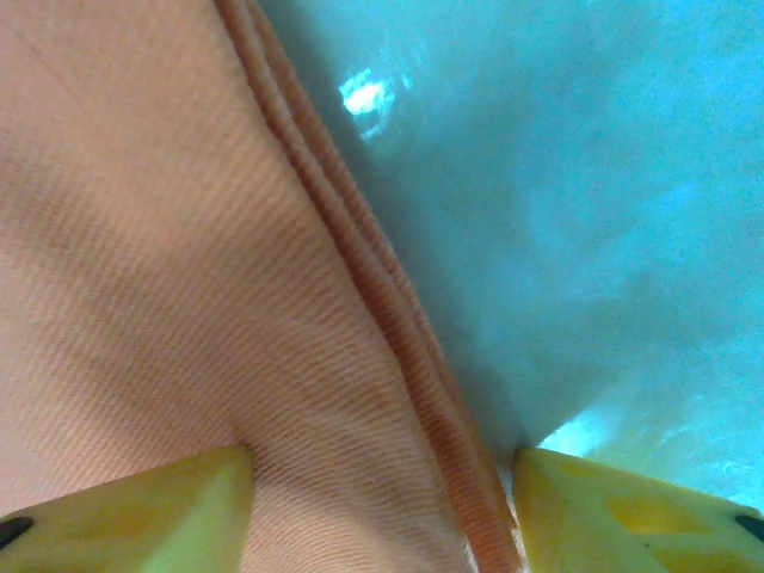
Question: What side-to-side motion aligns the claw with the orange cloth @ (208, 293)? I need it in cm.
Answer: 2.8 centimetres left

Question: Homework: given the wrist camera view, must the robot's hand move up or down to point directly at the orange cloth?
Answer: up

